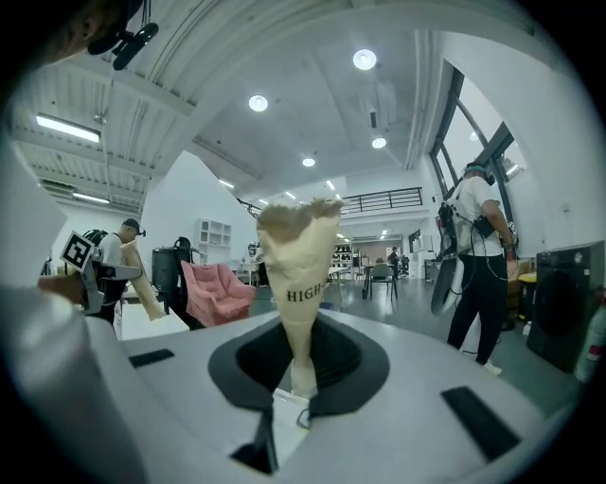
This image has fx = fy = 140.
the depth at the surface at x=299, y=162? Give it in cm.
634.3cm

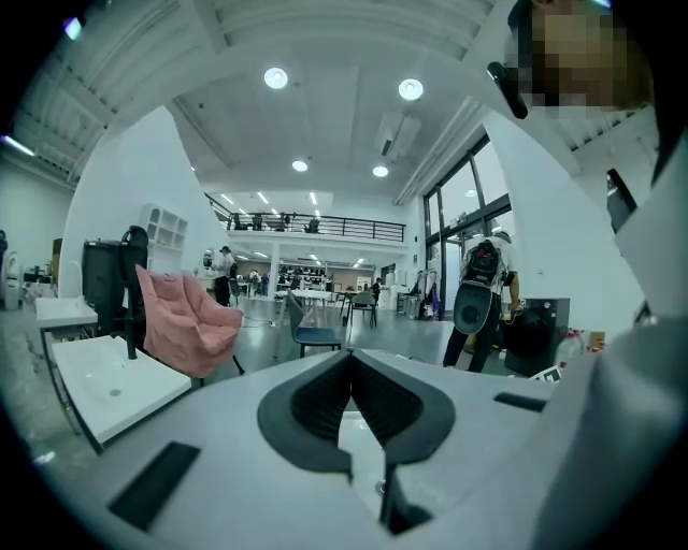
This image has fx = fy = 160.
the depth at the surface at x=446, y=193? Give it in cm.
420.4cm

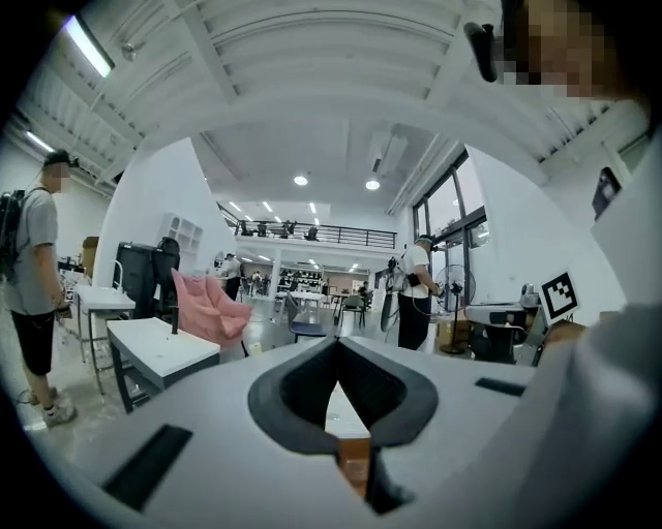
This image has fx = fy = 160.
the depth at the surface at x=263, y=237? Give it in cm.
665.8cm

